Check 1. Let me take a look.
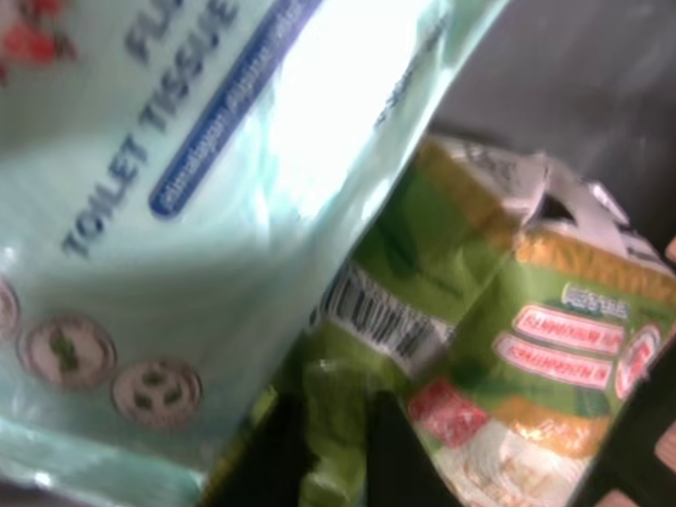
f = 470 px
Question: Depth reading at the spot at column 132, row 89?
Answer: 2.8 in

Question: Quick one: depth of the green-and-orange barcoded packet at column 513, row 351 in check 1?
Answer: 3.0 in

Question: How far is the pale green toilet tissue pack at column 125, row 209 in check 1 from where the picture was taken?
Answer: 3.0 in

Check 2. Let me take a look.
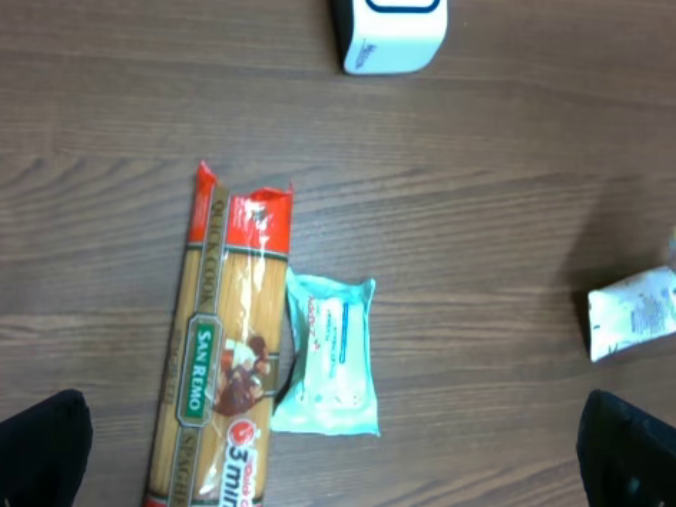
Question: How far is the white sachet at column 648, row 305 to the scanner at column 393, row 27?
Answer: 13.8 in

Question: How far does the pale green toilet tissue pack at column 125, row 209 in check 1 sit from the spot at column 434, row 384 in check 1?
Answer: 2.3 in

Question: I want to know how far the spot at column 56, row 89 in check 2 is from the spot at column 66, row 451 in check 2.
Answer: 14.8 in

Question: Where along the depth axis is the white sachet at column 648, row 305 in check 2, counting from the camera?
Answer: 17.5 in

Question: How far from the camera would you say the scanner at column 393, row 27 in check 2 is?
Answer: 15.6 in

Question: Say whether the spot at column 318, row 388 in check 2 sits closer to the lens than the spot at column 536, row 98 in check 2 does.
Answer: Yes

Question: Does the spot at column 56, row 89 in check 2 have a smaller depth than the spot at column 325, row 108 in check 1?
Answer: No

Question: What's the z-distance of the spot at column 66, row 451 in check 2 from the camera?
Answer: 3.4 in

